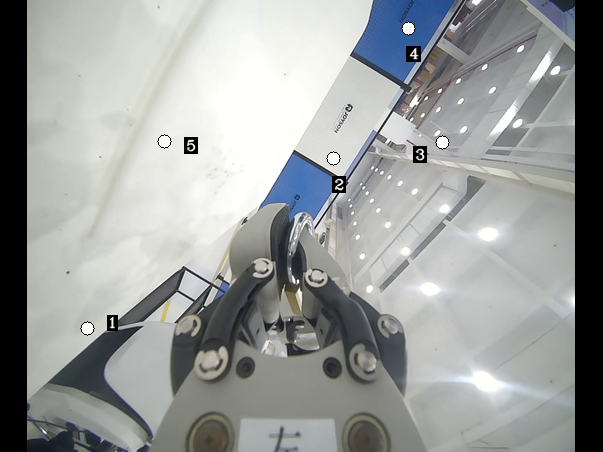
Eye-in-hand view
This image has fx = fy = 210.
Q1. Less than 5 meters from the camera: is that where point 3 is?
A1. no

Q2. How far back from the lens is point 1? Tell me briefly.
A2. From where the picture was taken, point 1 is about 0.19 meters away.

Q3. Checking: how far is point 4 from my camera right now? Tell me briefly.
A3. Seen from the camera, point 4 lies at a depth of 2.30 meters.

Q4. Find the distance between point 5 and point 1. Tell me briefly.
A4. The distance from point 5 to point 1 is 0.21 meters.

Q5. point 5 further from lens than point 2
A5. no

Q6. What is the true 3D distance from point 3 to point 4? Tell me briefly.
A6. The Euclidean distance from point 3 to point 4 measures 8.49 meters.

